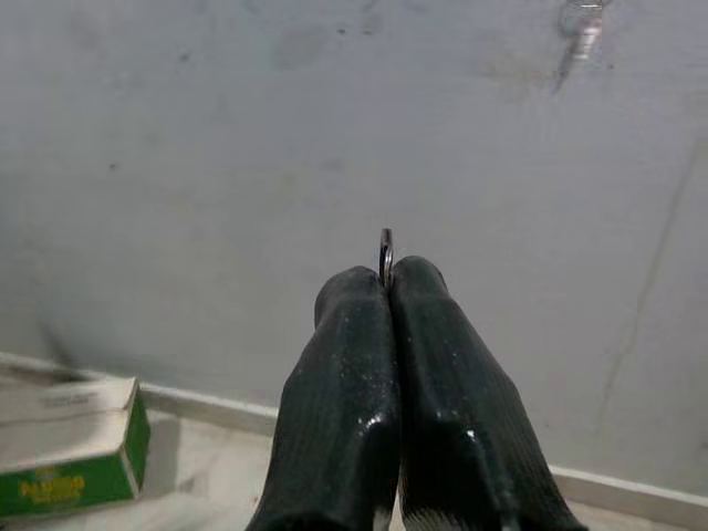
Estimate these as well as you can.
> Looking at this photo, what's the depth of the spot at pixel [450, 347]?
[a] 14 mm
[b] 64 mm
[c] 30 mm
[b] 64 mm
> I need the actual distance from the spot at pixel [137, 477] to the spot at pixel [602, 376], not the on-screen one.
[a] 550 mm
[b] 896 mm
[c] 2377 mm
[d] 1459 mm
[b] 896 mm
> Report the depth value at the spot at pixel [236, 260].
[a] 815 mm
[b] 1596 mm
[a] 815 mm
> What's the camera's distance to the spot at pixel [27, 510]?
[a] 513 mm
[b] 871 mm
[b] 871 mm
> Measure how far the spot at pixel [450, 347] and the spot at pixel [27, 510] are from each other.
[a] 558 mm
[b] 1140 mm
[b] 1140 mm
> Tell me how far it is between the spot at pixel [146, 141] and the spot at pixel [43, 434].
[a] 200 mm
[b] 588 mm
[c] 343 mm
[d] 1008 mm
[b] 588 mm
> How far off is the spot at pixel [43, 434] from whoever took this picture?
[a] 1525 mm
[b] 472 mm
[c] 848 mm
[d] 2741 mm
[c] 848 mm
